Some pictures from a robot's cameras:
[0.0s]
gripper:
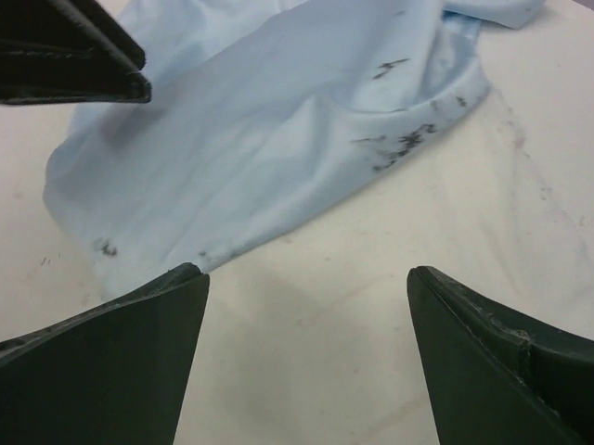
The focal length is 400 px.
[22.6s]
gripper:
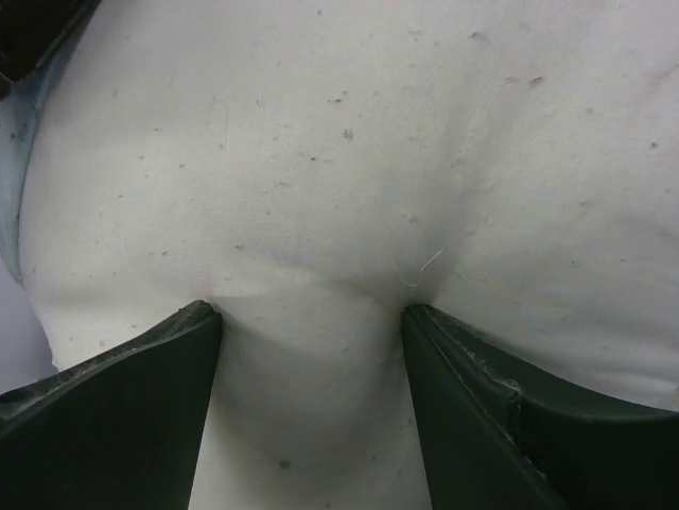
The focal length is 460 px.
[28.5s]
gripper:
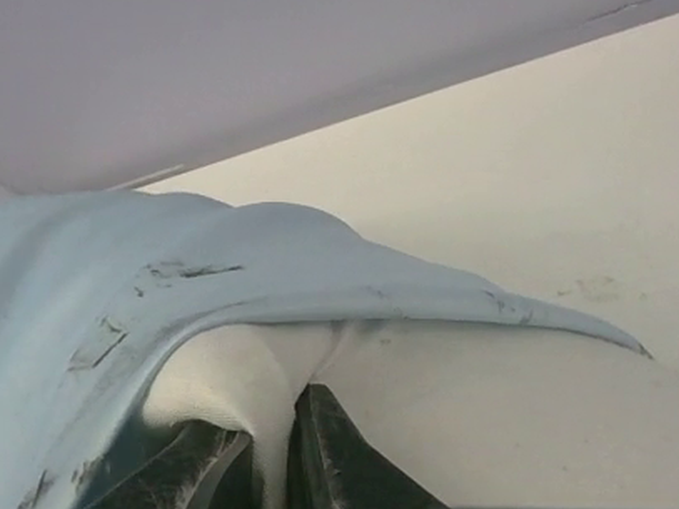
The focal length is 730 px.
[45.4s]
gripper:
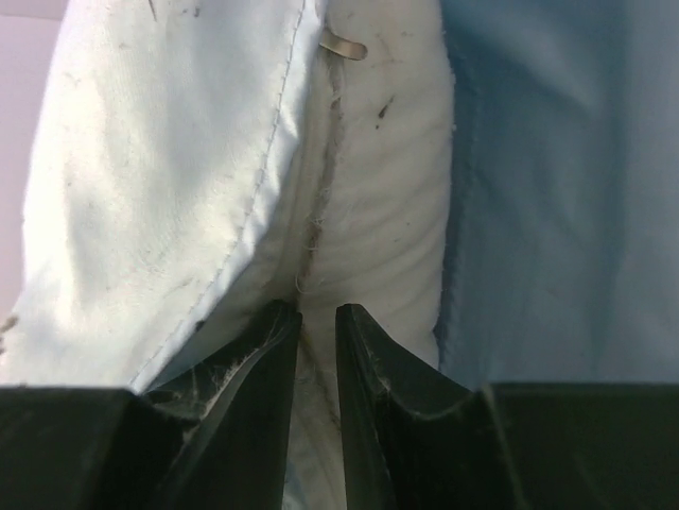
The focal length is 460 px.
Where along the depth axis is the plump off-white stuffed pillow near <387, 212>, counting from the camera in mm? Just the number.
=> 131
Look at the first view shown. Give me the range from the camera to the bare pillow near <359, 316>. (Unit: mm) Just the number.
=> 366
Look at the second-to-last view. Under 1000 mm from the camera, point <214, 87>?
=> Yes.
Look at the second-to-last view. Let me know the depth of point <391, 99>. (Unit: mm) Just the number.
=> 641
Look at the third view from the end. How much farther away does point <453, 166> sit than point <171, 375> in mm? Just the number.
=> 20
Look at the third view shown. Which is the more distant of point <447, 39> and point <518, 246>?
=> point <447, 39>
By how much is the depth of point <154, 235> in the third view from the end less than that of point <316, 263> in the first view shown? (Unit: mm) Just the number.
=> 236
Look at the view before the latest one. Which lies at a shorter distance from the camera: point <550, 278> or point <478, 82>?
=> point <550, 278>
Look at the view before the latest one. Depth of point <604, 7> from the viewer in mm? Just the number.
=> 553
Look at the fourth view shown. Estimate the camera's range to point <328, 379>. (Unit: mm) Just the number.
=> 134
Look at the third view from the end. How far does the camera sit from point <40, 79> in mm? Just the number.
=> 173
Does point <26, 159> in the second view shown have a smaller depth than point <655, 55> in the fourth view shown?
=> No.
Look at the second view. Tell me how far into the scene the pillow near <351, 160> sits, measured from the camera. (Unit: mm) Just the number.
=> 124
